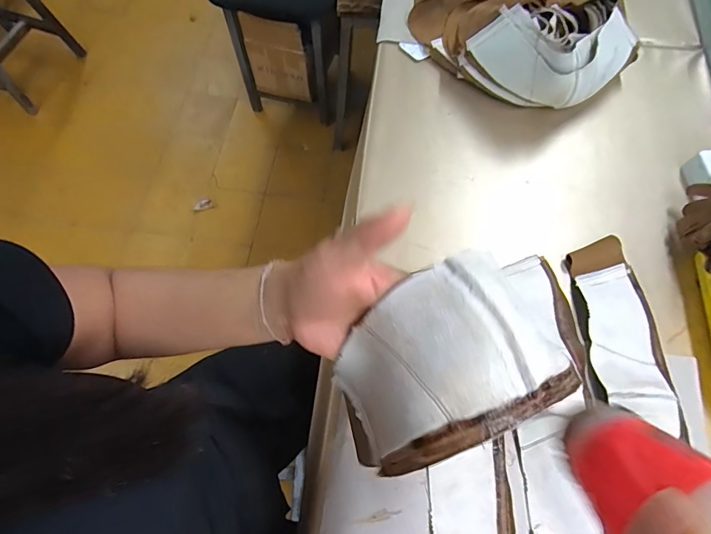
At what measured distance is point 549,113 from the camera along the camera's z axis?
638 mm

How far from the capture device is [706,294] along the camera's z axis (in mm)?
491

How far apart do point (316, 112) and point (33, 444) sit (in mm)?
1489

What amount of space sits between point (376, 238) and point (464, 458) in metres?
0.339

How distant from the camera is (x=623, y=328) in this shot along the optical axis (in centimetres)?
49.2

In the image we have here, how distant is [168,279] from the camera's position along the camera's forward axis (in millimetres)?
336

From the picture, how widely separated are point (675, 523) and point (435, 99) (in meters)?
0.600

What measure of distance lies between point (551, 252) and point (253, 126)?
3.988ft

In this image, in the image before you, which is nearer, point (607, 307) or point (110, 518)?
point (110, 518)

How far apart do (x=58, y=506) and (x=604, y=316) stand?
0.528 meters

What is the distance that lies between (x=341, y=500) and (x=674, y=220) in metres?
0.550

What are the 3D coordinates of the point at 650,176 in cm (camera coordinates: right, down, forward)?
(41.9, -12.9, 59.8)

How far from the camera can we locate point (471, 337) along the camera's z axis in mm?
200

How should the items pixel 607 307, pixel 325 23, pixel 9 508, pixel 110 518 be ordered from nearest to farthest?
1. pixel 9 508
2. pixel 110 518
3. pixel 607 307
4. pixel 325 23

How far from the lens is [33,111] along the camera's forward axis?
1.506 m

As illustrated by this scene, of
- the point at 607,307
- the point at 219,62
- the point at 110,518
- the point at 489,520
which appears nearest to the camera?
the point at 110,518

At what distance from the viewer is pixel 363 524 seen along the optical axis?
0.426 meters

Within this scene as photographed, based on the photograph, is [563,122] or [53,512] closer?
[53,512]

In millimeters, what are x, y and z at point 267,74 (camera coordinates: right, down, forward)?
(-278, -606, 1321)

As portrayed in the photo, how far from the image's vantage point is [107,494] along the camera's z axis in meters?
0.207

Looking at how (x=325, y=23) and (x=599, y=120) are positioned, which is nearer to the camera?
(x=599, y=120)

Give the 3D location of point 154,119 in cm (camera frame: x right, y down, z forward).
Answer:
(-72.1, -52.8, 150.3)

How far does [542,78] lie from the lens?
1.831 ft
